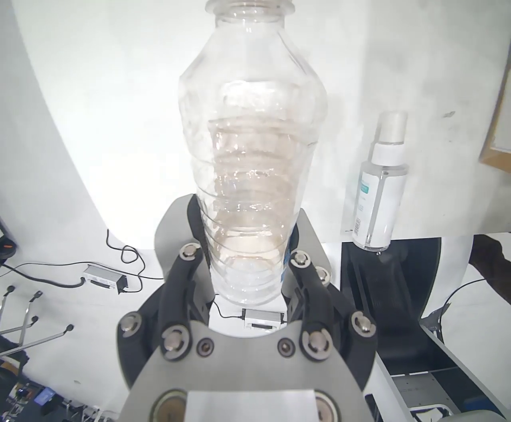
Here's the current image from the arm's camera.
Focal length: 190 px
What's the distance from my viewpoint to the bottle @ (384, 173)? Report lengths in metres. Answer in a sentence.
Along the camera's viewing axis, the bottle @ (384, 173) is 0.173 m out.
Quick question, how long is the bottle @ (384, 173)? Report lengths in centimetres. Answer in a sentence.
Measured along its longest side, the bottle @ (384, 173) is about 14.0 cm.
